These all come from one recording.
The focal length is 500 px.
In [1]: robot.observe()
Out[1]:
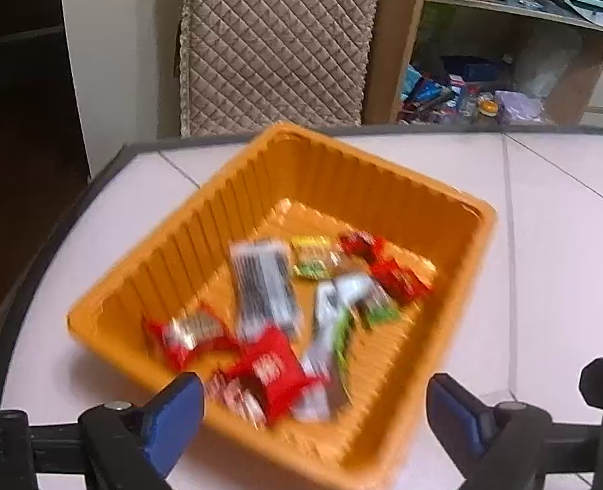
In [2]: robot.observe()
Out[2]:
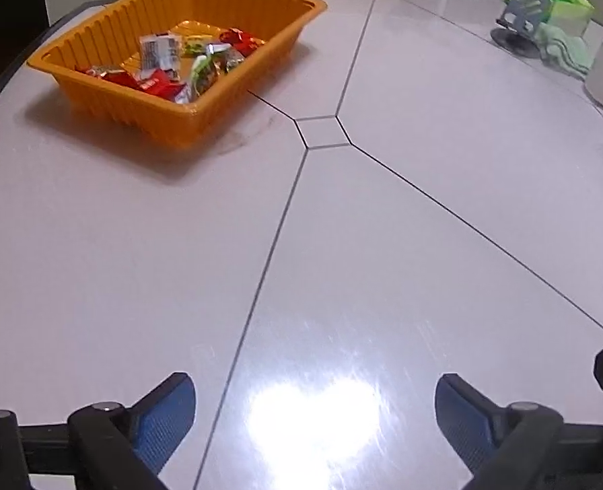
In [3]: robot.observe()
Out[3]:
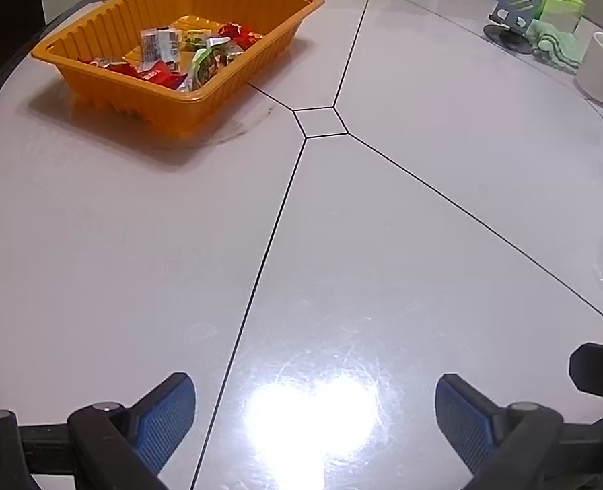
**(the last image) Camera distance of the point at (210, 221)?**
16.0 inches.

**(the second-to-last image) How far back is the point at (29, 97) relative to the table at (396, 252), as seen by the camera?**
3.5 inches.

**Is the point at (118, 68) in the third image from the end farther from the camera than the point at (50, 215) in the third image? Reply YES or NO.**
YES.

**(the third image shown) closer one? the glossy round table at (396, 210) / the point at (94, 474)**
The point at (94, 474).

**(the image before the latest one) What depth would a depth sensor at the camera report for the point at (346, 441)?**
12.0 inches.

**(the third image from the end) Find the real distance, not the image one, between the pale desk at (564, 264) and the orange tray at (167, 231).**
15.0 inches.

